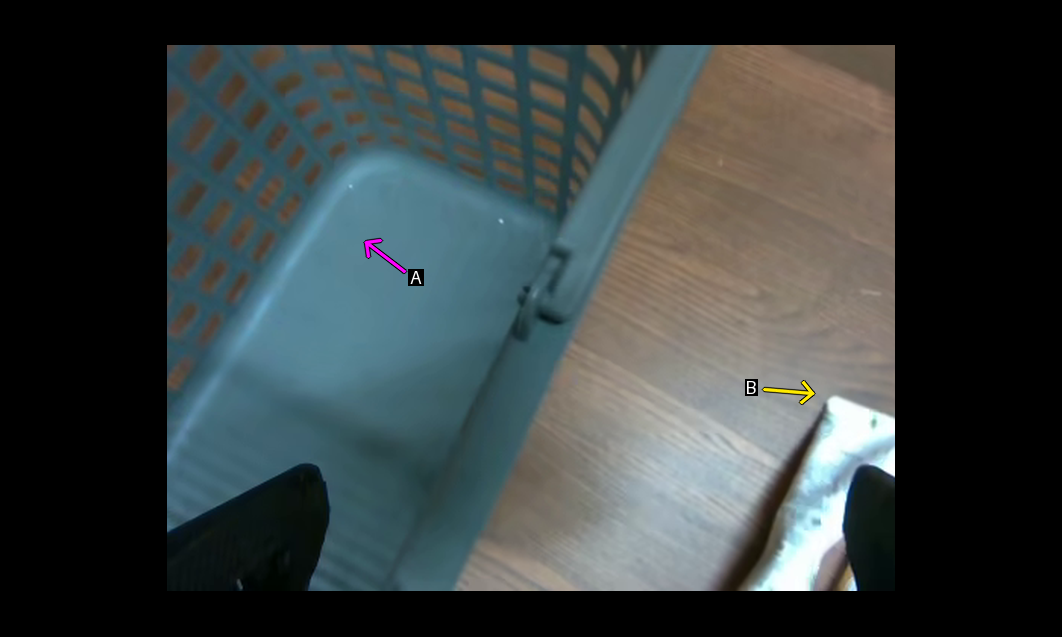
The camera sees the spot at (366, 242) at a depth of 43 cm.
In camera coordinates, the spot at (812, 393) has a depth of 39 cm.
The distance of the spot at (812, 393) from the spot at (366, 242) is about 39 cm.
